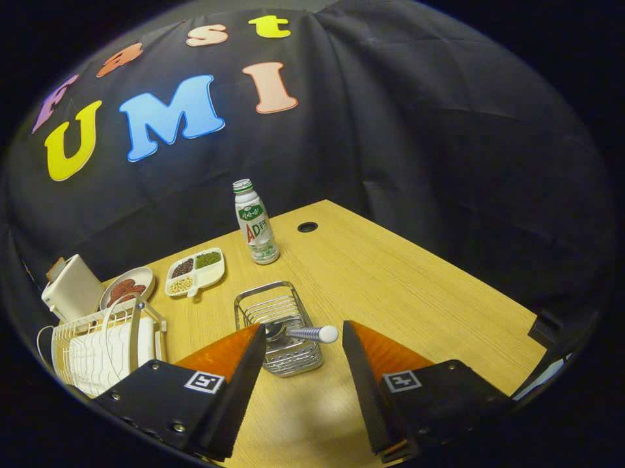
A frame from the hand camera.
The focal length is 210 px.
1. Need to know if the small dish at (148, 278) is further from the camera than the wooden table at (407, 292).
Yes.
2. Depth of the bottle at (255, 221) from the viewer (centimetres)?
36.7 cm.
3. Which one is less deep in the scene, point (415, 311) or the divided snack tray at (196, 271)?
Point (415, 311).
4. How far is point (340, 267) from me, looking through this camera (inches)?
14.5 in.
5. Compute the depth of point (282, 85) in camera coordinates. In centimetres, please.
63.8 cm.
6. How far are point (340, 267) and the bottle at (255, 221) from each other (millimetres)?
175 mm.
